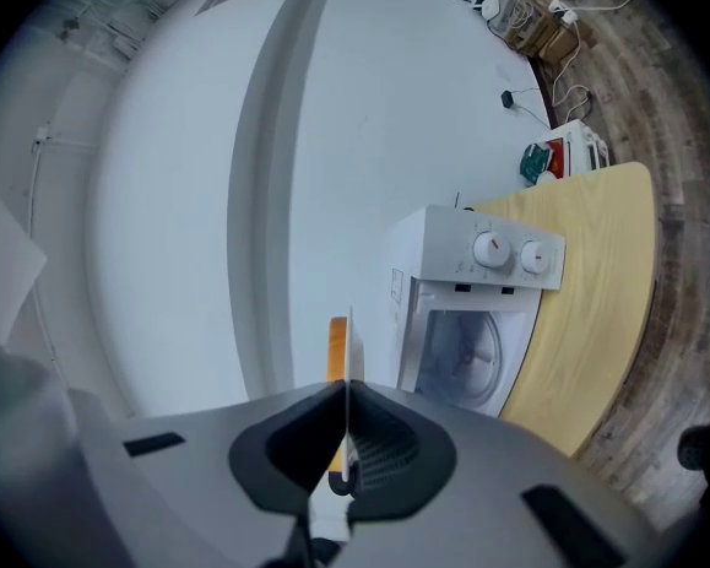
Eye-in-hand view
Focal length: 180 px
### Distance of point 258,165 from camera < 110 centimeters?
Yes.

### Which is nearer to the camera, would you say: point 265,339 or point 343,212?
Point 343,212.

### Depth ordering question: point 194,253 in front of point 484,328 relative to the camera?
No.

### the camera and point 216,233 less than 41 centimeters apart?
No.

